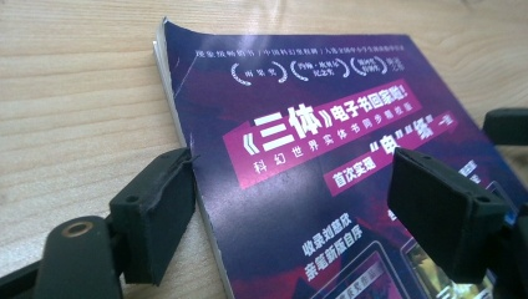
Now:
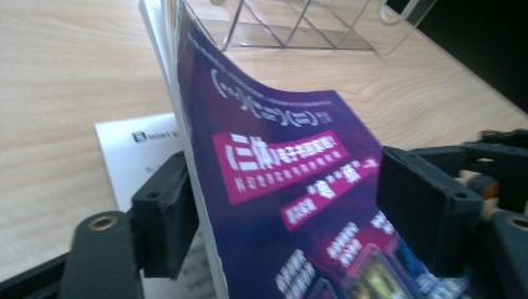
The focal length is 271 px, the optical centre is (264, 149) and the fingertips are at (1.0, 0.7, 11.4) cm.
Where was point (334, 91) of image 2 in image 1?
[408, 36]
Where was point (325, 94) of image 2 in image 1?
[398, 38]
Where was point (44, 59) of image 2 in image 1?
out of view
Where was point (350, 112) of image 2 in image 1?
[425, 62]
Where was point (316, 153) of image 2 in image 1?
[383, 105]
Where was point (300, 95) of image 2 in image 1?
[369, 38]
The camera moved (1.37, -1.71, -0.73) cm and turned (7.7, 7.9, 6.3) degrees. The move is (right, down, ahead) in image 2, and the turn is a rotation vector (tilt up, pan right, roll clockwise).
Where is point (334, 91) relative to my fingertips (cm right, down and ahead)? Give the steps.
In image 1: (408, 36)
Lens distortion: small
With the camera's turn undone = (408, 36) rotated by (-7.7, -7.9, -6.3) degrees = (348, 70)
Shift in y = 70 - 91 = -21 px
Pixels from centre = 70 - 149 = -79 px
Depth = (focal length × move down - pixels from centre × move ahead) / shift = (271 × (-1.71) - (-79) × (-0.73)) / (-21) = (-463.41 - 57.67) / (-21) = -521.08 / (-21) = 24.8 cm
Right of the camera = (x - centre x) × depth / focal length = (334 - 264) × 24.8 / 271 = 6.4 cm
Down from the camera = (y - centre y) × depth / focal length = (91 - 149) × 24.8 / 271 = -5.3 cm
Offset = (right, down, depth) - fingertips = (6.4, -5.3, 24.8) - (1.0, 0.7, 11.4) = (5.4, -6.0, 13.4) cm
Between the fingers? no
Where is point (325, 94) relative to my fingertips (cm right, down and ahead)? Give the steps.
In image 1: (398, 38)
Lens distortion: small
With the camera's turn undone = (398, 38) rotated by (-7.7, -7.9, -6.3) degrees = (340, 72)
Shift in y = 72 - 94 = -22 px
Pixels from centre = 72 - 149 = -77 px
Depth = (focal length × move down - pixels from centre × move ahead) / shift = (271 × (-1.71) - (-77) × (-0.73)) / (-22) = (-463.41 - 56.21) / (-22) = -519.62 / (-22) = 23.6 cm
Right of the camera = (x - centre x) × depth / focal length = (325 - 264) × 23.6 / 271 = 5.3 cm
Down from the camera = (y - centre y) × depth / focal length = (94 - 149) × 23.6 / 271 = -4.8 cm
Offset = (right, down, depth) - fingertips = (5.3, -4.8, 23.6) - (1.0, 0.7, 11.4) = (4.3, -5.5, 12.2) cm
Between the fingers? no
